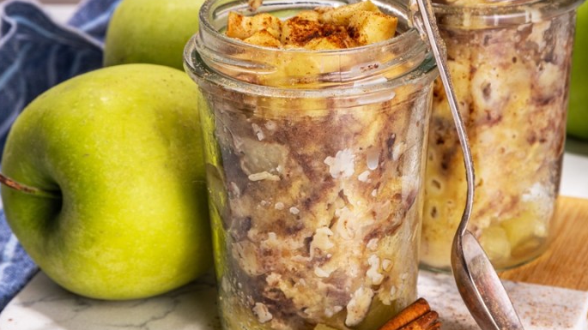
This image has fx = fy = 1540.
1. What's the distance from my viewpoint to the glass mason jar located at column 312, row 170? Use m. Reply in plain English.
Approximately 0.472 m.
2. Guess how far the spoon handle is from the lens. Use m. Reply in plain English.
Depth: 0.478 m.
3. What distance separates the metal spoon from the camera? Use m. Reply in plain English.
It's roughly 0.517 m from the lens.
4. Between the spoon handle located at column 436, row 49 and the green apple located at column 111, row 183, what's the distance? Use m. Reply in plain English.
About 0.121 m.
